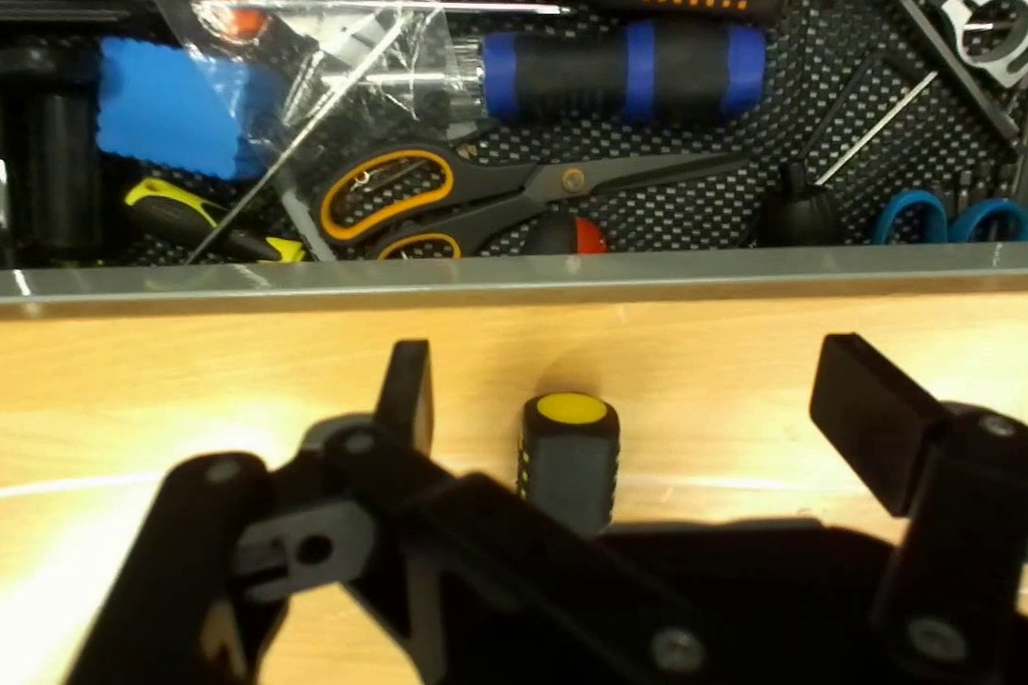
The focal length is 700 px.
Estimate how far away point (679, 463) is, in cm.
26.3
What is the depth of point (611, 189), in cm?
38.9
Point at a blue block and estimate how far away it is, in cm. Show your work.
Location: (178, 127)
Edges: (171, 166), (195, 58)
Size in the image = √((195 - 171)² + (166 - 58)²) = 111 px
Real size ≈ 5.4 cm
Distance from the camera = focal length · real size / size in the image = 700 · 5.4 / 111 = 34.1 cm
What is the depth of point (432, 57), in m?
0.349
